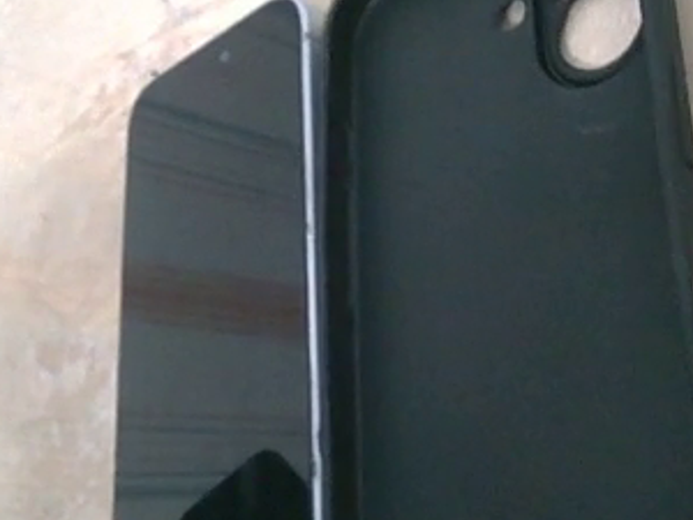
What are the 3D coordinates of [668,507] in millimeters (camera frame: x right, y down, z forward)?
(44, 34, 121)

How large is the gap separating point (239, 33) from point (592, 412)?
0.126m

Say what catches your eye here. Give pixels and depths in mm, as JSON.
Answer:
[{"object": "phone case", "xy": [527, 338], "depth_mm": 144}]

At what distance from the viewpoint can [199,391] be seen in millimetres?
197

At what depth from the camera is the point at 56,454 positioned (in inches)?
9.91

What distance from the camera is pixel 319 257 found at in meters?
0.178

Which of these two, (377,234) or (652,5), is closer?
(652,5)

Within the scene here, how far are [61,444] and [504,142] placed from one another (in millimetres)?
158

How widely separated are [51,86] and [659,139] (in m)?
0.231

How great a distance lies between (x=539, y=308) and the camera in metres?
0.143

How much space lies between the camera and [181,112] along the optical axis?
0.225 metres

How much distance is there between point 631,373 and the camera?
5.09 inches

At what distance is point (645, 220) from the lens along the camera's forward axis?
5.24 inches

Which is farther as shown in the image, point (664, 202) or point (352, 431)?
point (352, 431)

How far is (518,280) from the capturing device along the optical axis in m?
0.147

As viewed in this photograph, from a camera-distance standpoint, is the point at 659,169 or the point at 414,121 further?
the point at 414,121

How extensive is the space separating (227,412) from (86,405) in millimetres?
73

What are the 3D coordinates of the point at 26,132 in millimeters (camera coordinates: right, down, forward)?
(-108, -43, 315)
